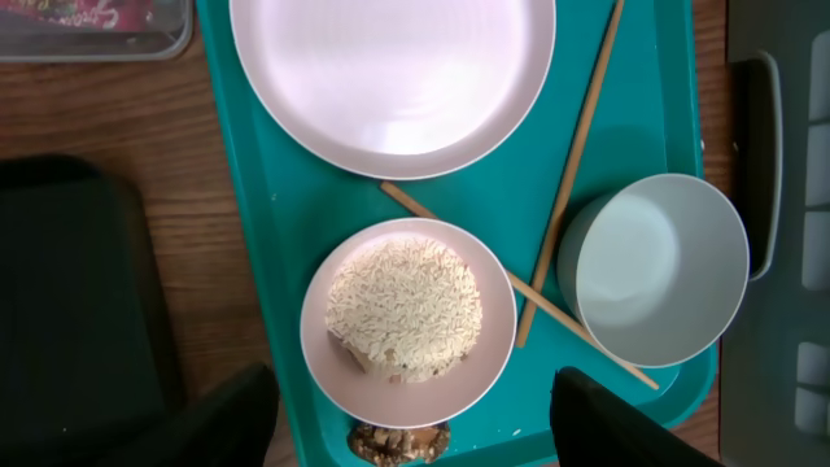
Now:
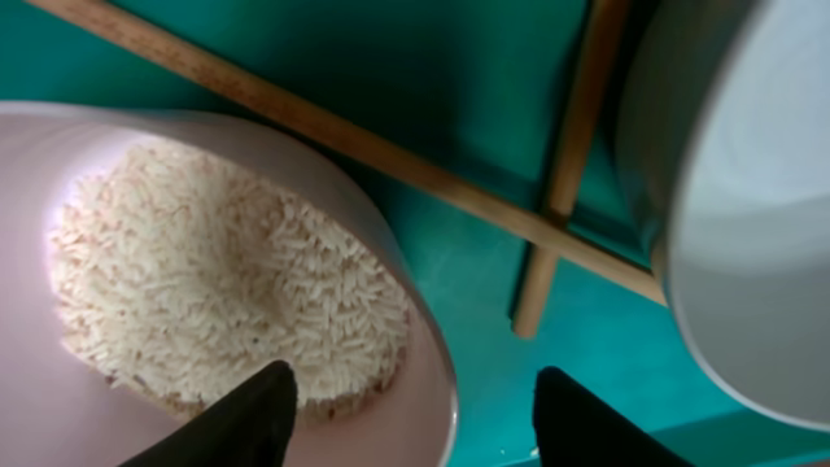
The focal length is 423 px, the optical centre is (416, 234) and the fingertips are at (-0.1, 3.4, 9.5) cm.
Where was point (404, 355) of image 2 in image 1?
[477, 339]
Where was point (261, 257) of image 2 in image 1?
[433, 287]
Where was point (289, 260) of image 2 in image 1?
[442, 289]
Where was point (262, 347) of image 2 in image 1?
[424, 325]
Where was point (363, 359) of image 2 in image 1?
[461, 339]
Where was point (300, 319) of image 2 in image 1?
[441, 315]
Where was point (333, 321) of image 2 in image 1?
[453, 318]
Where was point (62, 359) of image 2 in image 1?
[322, 327]
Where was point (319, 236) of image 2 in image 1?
[454, 283]
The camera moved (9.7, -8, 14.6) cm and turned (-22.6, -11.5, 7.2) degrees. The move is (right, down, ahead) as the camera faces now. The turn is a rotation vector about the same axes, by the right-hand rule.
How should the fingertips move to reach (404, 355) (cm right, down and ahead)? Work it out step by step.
Match in image 1: (477, 339)
Lens distortion: small
Corrected for the turn = (477, 339) rotated by (22.6, 11.5, -7.2) degrees = (569, 156)
Parallax in y = 156 - 355 = -199 px
Pixels from centre = 156 - 234 = -78 px
Depth = (focal length × move down - pixels from centre × move ahead) / parallax = (423 × (-8) - (-78) × 14.6) / (-199) = (-3384 - (-1138.8)) / (-199) = -2245.2 / (-199) = 11.3 cm
Right of the camera = (x - centre x) × depth / focal length = (404 - 416) × 11.3 / 423 = -0.3 cm
Down from the camera = (y - centre y) × depth / focal length = (355 - 234) × 11.3 / 423 = 3.2 cm
Offset = (right, down, depth) - fingertips = (-0.3, 3.2, 11.3) - (-0.1, 3.4, 9.5) = (-0.2, -0.2, 1.8) cm
Would closing now pinch that exact spot? no
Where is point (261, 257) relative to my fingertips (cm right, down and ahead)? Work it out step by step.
Match in image 1: (433, 287)
Lens distortion: small
Corrected for the turn = (433, 287) rotated by (22.6, 11.5, -7.2) degrees = (519, 107)
Parallax in x = 519 - 261 = 258 px
Pixels from centre = 519 - 416 = 103 px
Depth = (focal length × move right - pixels from centre × move ahead) / parallax = (423 × 9.7 - 103 × 14.6) / 258 = (4103.1 - 1503.8) / 258 = 2599.3 / 258 = 10.1 cm
Right of the camera = (x - centre x) × depth / focal length = (261 - 416) × 10.1 / 423 = -3.7 cm
Down from the camera = (y - centre y) × depth / focal length = (257 - 234) × 10.1 / 423 = 0.5 cm
Offset = (right, down, depth) - fingertips = (-3.7, 0.5, 10.1) - (-0.1, 3.4, 9.5) = (-3.6, -2.9, 0.6) cm
Would closing now pinch that exact spot? no
